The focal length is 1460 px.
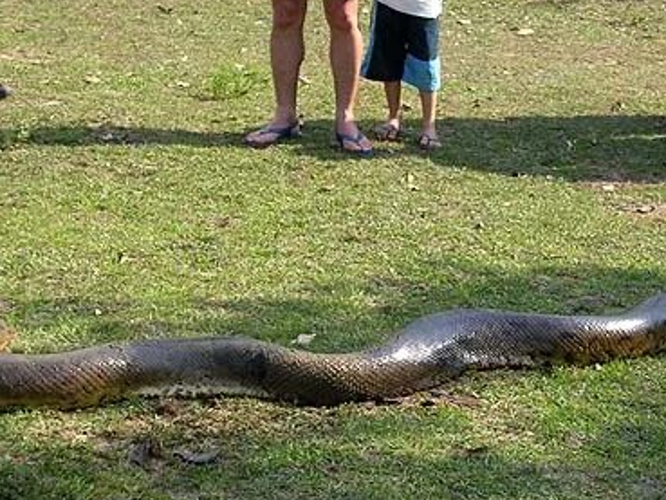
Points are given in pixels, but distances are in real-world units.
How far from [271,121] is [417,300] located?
8.93ft

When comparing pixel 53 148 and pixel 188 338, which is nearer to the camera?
pixel 188 338

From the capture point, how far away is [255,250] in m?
6.55

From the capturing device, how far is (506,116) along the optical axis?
30.3 ft

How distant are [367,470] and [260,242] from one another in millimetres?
2343

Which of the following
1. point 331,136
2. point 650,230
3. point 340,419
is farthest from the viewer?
point 331,136

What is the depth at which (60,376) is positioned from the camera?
4.85 metres

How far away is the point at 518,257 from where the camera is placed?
6.60 meters

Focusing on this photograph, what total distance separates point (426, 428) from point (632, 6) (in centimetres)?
899

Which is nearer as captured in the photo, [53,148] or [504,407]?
[504,407]

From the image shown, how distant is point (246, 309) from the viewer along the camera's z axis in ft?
19.1

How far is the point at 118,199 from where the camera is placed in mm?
7261

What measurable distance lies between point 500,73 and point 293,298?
16.3ft

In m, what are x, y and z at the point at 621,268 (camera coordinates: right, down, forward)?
(1.29, 0.08, 6.52)

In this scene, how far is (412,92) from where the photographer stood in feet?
32.4

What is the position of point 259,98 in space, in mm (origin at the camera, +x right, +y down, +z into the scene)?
(-476, -976, 9443)

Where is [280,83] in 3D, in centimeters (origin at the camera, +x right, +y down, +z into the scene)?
(-29, -94, 827)

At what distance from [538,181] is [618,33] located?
4.60m

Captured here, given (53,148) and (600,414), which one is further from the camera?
(53,148)

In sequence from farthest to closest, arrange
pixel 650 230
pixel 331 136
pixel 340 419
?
pixel 331 136, pixel 650 230, pixel 340 419

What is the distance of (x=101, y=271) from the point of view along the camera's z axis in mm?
6229

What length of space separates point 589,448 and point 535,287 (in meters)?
1.60

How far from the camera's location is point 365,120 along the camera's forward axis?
9.03 metres
